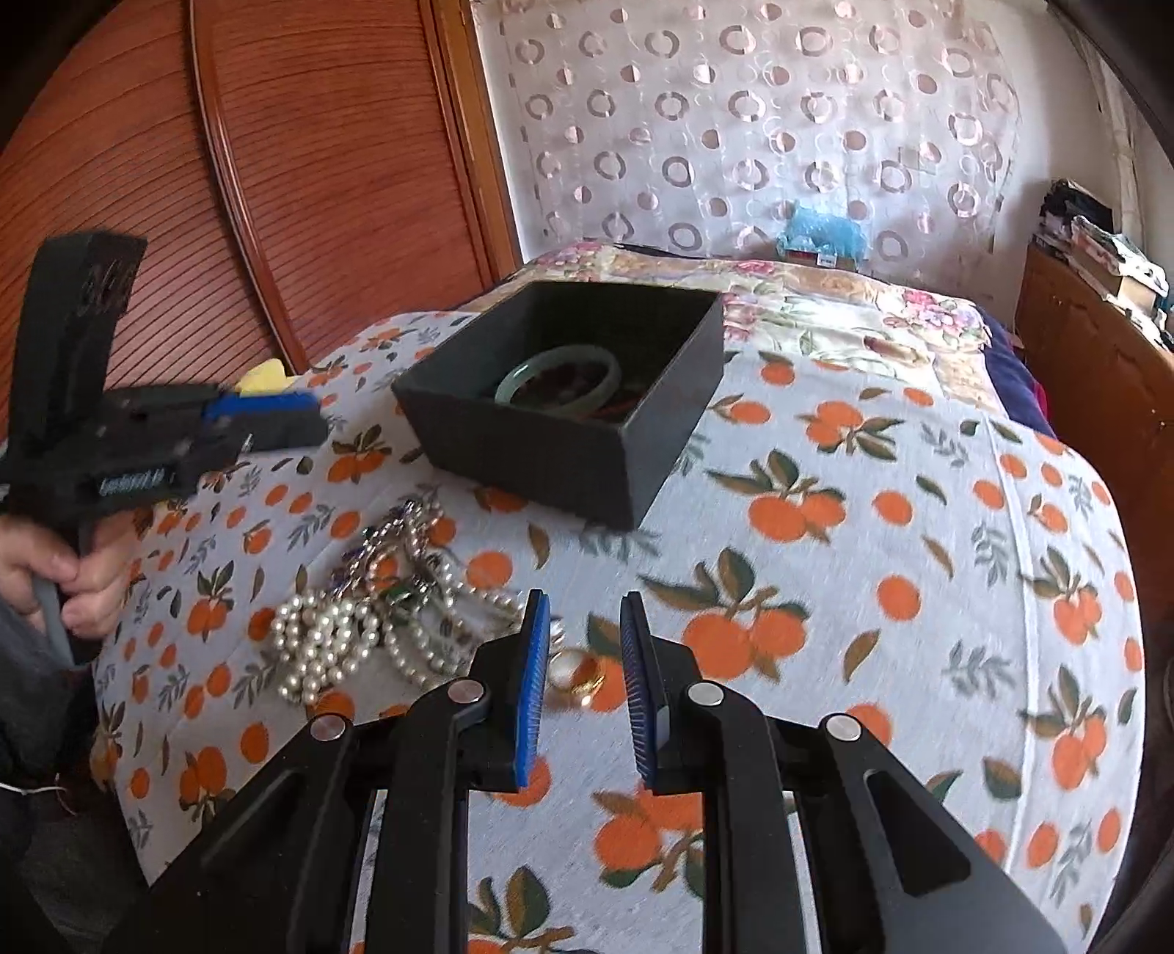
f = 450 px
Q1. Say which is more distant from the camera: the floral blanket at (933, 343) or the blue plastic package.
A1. The blue plastic package, it's more distant.

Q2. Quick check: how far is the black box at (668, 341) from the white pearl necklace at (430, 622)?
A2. 19.0 centimetres

